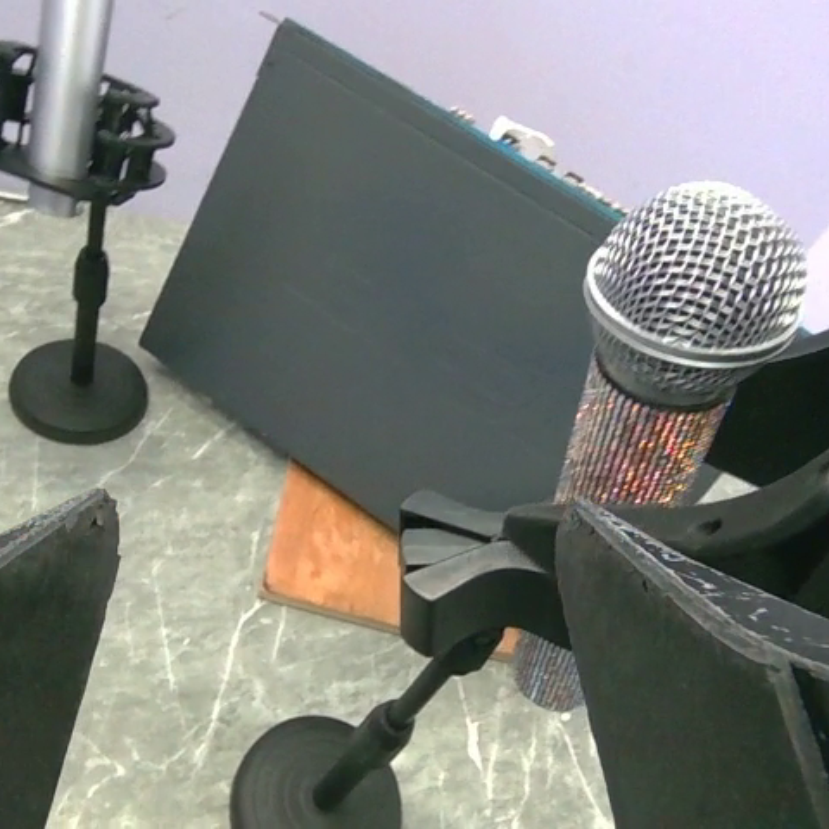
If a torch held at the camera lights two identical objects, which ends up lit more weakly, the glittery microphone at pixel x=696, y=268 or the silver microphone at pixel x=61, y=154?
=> The silver microphone
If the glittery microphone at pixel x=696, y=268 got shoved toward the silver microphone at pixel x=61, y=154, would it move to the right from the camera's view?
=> No
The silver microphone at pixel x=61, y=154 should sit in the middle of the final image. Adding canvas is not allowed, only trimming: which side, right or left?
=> Right
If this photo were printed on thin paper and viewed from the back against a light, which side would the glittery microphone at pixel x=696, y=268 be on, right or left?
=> Left
